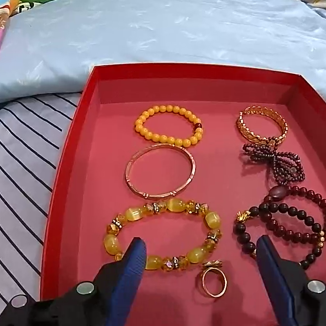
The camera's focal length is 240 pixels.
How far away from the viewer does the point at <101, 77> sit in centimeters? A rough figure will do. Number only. 24
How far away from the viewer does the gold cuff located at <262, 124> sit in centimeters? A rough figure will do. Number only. 25
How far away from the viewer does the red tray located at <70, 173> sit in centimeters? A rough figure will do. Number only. 16
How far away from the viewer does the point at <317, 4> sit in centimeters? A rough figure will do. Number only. 73
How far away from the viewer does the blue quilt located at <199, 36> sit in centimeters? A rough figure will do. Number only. 33
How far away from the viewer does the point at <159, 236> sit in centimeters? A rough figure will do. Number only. 16
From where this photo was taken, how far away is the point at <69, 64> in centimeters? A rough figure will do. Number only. 26
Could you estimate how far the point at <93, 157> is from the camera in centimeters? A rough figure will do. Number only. 21
